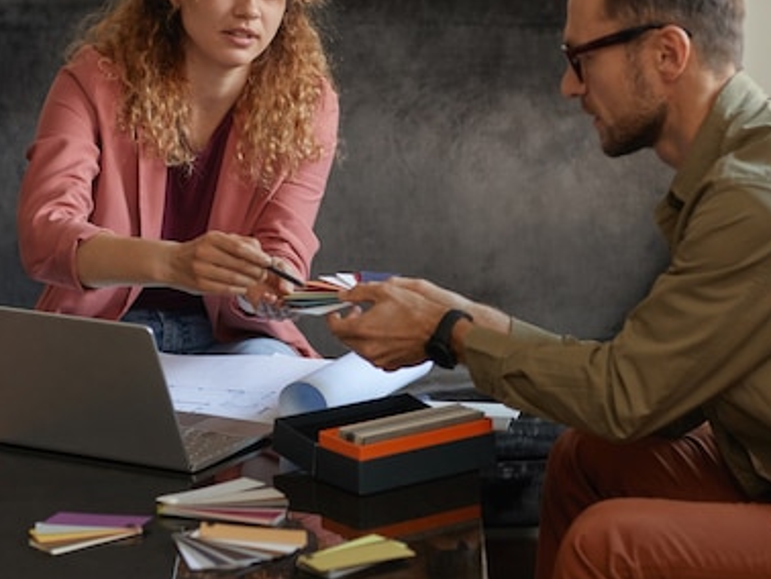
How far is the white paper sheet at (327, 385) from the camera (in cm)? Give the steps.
Edge pixels: (162, 368), (432, 366)
Actual size ≈ 36.1 cm
Size in the image = √((432 − 162)² + (368 − 366)²) = 270 px
Focal length ≈ 1740 px
Distance = focal length × actual size ÷ size in the image = 1740 × 36.1 ÷ 270 = 232.6 cm
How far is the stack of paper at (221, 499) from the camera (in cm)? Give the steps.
Edge pixels: (156, 498), (288, 509)
Actual size ≈ 14.4 cm
Size in the image = √((288 − 156)² + (509 − 498)²) = 132 px
Distance = focal length × actual size ÷ size in the image = 1740 × 14.4 ÷ 132 = 189.8 cm
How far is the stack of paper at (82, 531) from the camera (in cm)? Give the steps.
Edge pixels: (28, 533), (143, 533)
Actual size ≈ 12.1 cm
Size in the image = 143 − 28 = 115 px
Distance = focal length × actual size ÷ size in the image = 1740 × 12.1 ÷ 115 = 183.1 cm
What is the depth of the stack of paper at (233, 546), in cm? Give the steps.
Edge pixels: (176, 546), (307, 546)
Actual size ≈ 13.6 cm
Size in the image = 307 − 176 = 131 px
Distance = focal length × actual size ÷ size in the image = 1740 × 13.6 ÷ 131 = 180.6 cm
